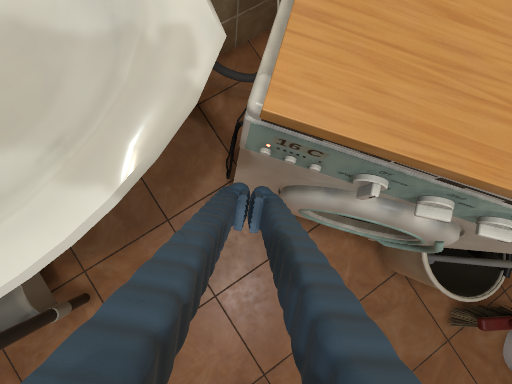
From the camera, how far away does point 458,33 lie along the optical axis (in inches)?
9.96

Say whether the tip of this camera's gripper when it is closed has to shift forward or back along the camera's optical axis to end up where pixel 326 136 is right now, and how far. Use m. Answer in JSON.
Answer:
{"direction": "back", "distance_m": 0.069}

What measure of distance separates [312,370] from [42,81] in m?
0.41

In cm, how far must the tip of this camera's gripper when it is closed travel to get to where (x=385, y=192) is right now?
18.9

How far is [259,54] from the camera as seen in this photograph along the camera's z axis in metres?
1.17

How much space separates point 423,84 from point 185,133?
962mm

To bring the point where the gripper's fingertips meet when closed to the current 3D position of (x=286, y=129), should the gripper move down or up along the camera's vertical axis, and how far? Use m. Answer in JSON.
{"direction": "up", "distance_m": 0.077}

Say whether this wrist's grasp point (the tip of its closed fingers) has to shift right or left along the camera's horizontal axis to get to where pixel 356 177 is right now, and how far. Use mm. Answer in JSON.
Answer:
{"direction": "right", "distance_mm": 125}

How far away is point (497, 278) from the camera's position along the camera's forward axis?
84.9 cm

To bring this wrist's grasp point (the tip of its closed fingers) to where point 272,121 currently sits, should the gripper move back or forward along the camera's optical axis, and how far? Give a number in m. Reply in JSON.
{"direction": "back", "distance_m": 0.068}

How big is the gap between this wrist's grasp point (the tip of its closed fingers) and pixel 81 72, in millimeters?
252

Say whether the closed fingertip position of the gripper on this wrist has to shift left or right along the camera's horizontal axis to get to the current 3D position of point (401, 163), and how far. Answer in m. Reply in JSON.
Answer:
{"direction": "right", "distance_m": 0.140}

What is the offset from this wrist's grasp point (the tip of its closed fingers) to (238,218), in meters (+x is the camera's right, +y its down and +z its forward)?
(-0.009, 0.010, -0.032)

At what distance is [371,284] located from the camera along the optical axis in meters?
1.09

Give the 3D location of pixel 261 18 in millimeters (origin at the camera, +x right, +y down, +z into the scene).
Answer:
(22, -699, 1087)

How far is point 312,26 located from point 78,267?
1100mm

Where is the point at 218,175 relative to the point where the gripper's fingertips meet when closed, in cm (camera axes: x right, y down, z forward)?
(-14.2, -8.2, 77.8)

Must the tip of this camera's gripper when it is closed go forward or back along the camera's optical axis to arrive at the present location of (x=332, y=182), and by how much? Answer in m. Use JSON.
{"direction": "forward", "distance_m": 0.131}

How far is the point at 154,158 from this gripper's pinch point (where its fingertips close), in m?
0.12

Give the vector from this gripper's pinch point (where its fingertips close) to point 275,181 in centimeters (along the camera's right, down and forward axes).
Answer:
(4.8, -3.8, 24.7)
